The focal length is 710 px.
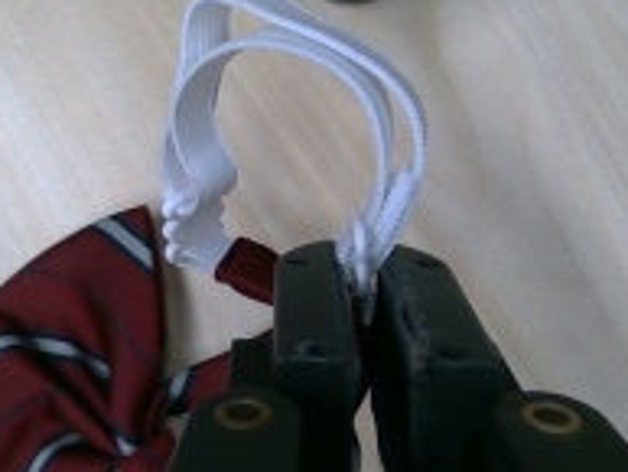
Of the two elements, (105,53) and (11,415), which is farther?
(105,53)

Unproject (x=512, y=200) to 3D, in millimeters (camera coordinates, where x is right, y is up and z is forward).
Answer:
(51, 9, 184)

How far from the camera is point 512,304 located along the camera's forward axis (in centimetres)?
18.2

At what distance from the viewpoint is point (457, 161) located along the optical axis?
0.186m

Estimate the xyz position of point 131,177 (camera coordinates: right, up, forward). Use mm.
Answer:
(-50, 16, 191)

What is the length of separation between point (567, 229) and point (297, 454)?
0.136m

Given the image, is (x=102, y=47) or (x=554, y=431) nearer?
(x=554, y=431)

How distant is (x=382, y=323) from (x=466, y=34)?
0.117 meters

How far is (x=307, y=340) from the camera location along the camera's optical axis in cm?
8.2

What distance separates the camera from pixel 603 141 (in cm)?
18.4

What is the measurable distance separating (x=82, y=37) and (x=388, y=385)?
0.148m

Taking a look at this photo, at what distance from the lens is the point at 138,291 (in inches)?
6.95

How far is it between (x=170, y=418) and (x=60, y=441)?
28 millimetres

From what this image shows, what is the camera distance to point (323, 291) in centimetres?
9.5

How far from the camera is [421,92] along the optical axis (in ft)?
0.618

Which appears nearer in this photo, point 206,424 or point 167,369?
point 206,424

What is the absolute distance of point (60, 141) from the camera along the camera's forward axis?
0.193 metres

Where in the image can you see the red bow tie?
(21, 379)
